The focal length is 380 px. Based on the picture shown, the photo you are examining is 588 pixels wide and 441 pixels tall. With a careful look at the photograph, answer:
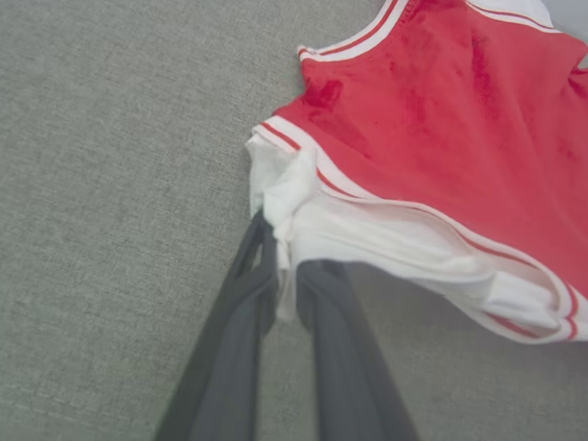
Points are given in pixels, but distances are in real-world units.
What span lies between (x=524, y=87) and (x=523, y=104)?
0.058 ft

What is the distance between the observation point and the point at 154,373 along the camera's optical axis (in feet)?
0.528

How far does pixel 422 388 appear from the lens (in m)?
0.192

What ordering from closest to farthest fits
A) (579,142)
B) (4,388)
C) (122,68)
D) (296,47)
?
1. (4,388)
2. (122,68)
3. (296,47)
4. (579,142)

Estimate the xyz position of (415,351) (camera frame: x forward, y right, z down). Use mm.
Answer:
(196, 62, 66)

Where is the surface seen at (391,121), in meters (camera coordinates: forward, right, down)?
(0.222, 0.059, -0.060)

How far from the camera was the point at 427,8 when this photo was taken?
0.262m

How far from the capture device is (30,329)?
15.1 cm

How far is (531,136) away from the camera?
254 millimetres

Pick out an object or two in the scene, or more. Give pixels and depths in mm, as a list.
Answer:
- garment (503, 150): 238 mm

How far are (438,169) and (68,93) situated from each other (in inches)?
7.84

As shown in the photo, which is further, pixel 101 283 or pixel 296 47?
pixel 296 47

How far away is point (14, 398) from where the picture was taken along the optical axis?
5.65 inches

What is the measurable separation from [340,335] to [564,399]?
0.218m

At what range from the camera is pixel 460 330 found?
0.205 metres

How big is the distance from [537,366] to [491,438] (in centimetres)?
4.9

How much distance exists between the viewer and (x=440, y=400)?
193 millimetres

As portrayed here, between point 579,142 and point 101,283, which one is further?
point 579,142
